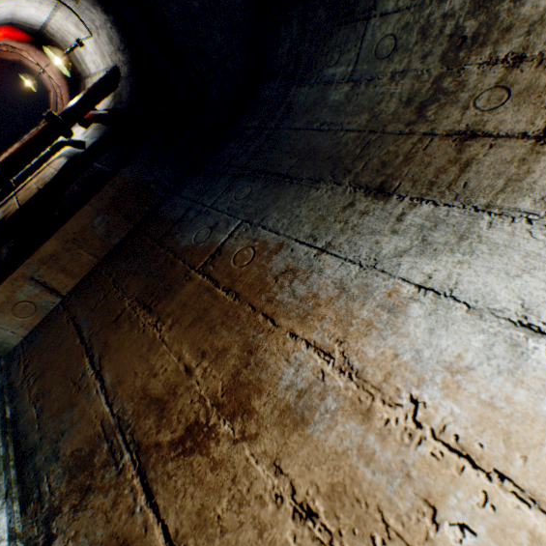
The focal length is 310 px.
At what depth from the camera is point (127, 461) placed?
3.42 ft

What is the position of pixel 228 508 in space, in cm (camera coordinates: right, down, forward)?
(-12, 62, 82)

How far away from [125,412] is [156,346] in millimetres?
264

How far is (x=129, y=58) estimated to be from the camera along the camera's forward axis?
401 centimetres

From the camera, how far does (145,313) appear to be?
146cm

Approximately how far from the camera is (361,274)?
41.5 inches

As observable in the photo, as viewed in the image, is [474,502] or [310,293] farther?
[310,293]

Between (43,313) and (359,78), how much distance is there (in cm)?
229

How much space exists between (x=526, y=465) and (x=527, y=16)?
1.51 meters

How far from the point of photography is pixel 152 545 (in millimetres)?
853

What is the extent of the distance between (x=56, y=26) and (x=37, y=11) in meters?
0.43

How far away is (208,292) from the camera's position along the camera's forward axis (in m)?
1.35

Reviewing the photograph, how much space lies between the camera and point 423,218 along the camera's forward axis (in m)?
1.07

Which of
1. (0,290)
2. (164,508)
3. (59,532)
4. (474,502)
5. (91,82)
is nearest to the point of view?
(474,502)

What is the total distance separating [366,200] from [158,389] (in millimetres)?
1093

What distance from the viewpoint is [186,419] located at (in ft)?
3.39

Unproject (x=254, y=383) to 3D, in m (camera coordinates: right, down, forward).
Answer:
(-0.06, 0.35, 1.00)

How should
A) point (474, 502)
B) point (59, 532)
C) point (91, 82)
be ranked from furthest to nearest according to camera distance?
point (91, 82), point (59, 532), point (474, 502)

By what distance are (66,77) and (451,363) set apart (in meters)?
8.94

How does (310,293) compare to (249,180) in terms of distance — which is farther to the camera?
(249,180)

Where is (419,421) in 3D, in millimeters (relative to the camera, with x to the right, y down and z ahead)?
(349, 354, 749)

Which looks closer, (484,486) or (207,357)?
(484,486)

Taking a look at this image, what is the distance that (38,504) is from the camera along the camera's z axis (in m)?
1.10
